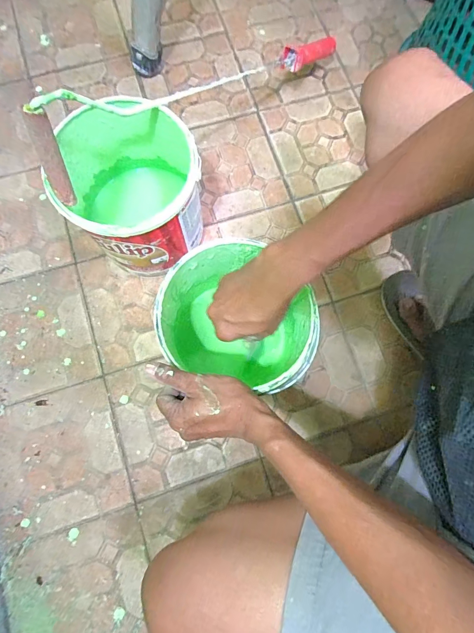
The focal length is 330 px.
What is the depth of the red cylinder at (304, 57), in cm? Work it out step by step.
Opposite edges: (279, 61), (336, 48)
Real span ~ 10.1 cm
Span in pixels = sqrt((336 - 279)**2 + (61 - 48)**2) = 58 px
Distance from the camera = focal length * real span / span in pixels = 330 * 10.1 / 58 = 57.5 cm
